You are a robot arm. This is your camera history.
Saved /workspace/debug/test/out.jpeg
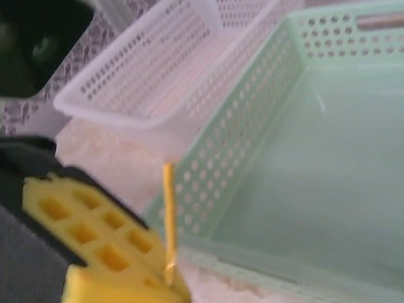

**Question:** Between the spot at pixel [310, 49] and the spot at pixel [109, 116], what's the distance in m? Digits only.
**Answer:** 0.265

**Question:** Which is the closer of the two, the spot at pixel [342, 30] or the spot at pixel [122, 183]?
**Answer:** spot at pixel [342, 30]

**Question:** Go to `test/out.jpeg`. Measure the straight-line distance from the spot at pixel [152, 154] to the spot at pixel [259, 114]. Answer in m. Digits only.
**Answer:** 0.179

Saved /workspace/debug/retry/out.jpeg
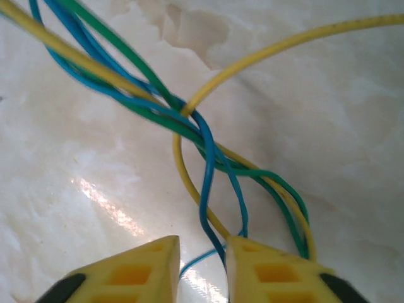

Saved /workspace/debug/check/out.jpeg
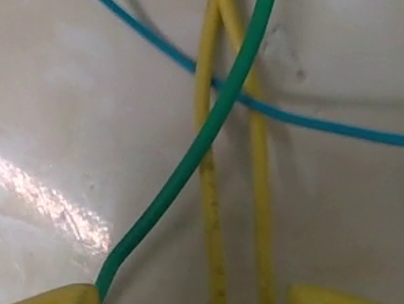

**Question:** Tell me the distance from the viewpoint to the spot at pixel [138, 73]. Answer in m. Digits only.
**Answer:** 0.107

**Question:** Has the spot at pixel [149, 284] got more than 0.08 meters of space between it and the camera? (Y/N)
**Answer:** Y

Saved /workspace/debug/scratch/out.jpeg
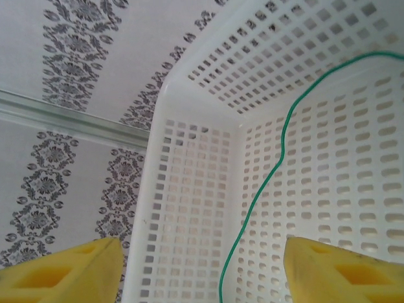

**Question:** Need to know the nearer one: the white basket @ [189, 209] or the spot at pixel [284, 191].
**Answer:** spot at pixel [284, 191]

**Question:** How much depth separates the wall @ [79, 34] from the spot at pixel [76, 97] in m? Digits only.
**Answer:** 0.141

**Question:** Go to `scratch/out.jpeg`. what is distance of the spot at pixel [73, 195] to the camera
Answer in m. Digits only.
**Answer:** 0.467

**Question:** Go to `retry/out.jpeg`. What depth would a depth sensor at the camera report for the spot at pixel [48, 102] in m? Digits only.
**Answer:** 0.149

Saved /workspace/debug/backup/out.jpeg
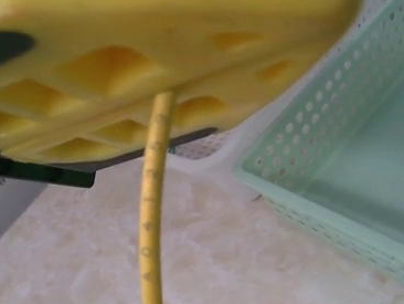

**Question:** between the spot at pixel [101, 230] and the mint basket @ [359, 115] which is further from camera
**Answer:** spot at pixel [101, 230]

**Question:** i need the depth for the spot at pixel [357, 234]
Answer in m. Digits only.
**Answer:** 0.276

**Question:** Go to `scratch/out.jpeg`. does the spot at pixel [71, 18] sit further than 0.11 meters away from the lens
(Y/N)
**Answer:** Y

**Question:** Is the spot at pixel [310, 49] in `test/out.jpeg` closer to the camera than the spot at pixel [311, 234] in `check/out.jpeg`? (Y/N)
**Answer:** N

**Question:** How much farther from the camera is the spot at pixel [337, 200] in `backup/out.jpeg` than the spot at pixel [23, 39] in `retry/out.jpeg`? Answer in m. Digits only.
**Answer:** 0.254

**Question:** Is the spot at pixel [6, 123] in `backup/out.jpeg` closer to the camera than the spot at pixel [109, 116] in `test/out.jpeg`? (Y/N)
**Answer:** Y

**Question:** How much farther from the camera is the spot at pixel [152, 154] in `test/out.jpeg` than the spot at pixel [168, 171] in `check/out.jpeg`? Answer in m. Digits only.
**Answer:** 0.465

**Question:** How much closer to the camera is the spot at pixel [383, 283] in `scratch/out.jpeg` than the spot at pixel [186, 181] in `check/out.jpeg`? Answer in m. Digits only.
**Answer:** 0.045

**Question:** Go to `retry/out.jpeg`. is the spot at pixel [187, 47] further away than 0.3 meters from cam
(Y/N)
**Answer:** N

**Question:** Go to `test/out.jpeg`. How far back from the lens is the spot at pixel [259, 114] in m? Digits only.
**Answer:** 0.468

